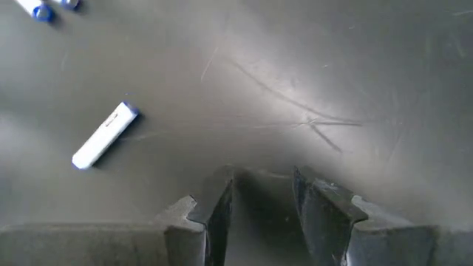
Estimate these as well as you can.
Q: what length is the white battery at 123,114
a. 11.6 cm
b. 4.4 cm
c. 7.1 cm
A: b. 4.4 cm
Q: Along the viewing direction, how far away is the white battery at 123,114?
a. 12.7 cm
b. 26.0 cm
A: a. 12.7 cm
